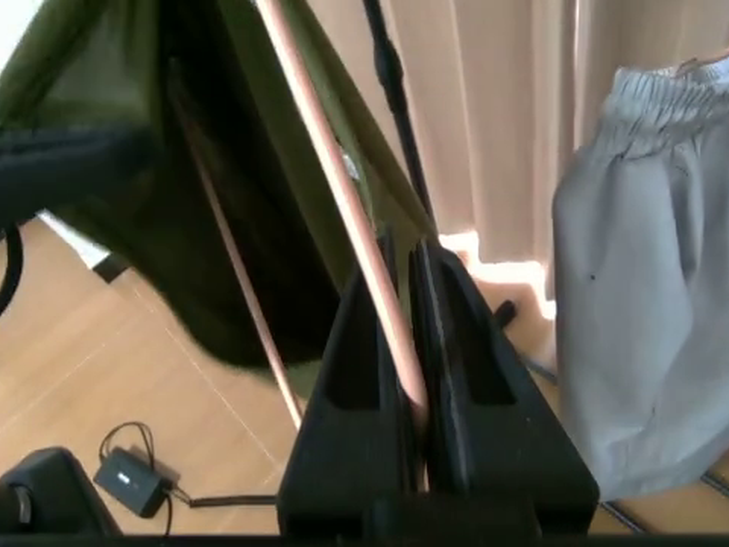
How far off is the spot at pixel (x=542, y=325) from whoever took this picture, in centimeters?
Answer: ~122.6cm
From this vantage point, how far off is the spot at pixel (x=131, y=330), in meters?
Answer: ~1.795m
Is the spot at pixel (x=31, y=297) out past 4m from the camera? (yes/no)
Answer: no
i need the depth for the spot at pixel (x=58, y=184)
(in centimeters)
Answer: ~15.8cm
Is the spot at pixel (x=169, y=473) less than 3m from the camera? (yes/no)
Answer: yes
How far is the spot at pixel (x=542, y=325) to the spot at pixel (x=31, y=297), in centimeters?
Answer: ~208.7cm
